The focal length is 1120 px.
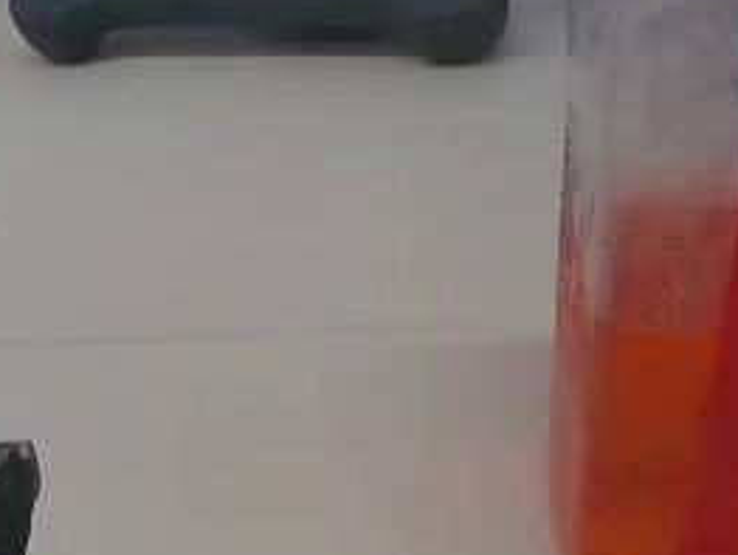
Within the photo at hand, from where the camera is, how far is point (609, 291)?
0.527ft

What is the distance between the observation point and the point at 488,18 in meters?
0.424

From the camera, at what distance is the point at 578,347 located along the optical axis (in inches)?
6.76

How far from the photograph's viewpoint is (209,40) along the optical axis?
47.9 centimetres

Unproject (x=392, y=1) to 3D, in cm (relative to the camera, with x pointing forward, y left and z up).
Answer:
(42.7, -0.8, 10.2)

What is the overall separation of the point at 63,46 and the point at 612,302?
1.135 ft

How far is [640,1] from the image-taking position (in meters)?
0.144

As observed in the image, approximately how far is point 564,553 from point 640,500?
0.091ft

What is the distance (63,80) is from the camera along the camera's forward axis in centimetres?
44.7

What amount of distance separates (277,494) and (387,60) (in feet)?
0.868

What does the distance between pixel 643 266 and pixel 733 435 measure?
0.031m

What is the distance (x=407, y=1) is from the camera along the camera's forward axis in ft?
1.392

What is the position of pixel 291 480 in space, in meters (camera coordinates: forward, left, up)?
(0.221, 0.016, -0.041)

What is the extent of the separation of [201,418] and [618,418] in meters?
0.104

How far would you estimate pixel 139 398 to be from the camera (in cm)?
24.9

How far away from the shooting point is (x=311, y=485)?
220 millimetres

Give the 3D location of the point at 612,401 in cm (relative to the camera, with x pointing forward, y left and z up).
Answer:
(16.8, -3.6, -1.9)
